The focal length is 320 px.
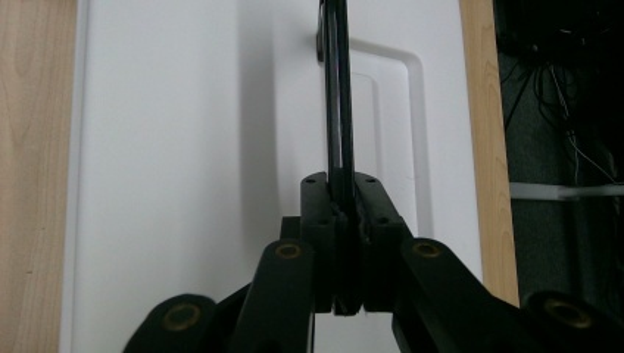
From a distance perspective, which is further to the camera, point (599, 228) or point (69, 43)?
point (599, 228)

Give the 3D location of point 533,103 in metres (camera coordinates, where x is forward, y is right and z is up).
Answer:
(1.405, 0.983, 0.321)

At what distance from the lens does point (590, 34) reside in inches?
49.87

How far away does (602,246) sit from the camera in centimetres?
152.6

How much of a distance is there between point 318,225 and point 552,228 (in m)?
1.692

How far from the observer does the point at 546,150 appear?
1.417 metres

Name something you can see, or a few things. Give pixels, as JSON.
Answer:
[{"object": "thin black carry handle", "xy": [337, 88]}]

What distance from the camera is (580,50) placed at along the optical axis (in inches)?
54.02

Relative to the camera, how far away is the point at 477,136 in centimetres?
38.1

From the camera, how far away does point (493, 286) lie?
0.374m

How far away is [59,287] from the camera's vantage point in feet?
0.701

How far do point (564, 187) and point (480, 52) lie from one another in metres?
1.344

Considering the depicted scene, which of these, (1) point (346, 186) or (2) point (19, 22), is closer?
(1) point (346, 186)

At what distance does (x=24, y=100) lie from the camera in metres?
0.213

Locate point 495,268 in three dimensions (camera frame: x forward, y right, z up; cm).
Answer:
(37.6, 21.7, -10.9)

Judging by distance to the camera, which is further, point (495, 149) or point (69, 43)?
point (495, 149)

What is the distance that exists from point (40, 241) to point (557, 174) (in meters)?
1.778

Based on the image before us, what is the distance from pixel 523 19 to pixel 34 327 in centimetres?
166.5
